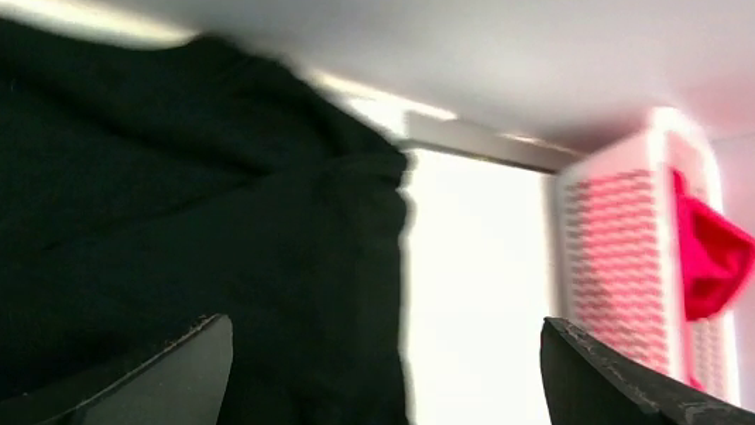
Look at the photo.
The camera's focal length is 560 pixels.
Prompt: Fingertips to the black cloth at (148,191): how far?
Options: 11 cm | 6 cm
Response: 11 cm

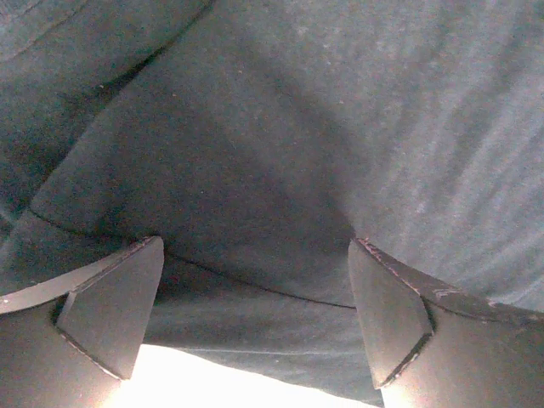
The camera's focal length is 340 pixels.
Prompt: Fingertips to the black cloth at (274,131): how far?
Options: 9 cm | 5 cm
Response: 5 cm

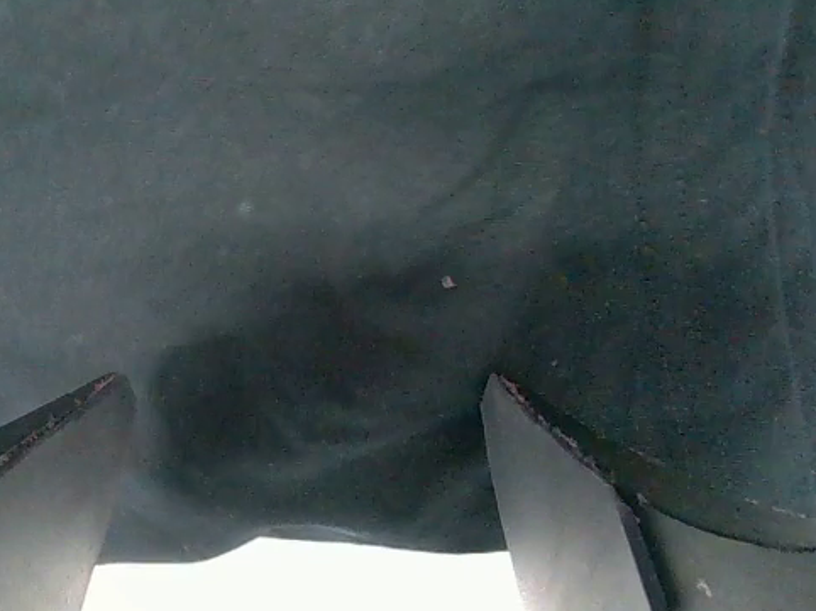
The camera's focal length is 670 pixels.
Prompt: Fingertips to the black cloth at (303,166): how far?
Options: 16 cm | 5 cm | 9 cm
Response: 5 cm

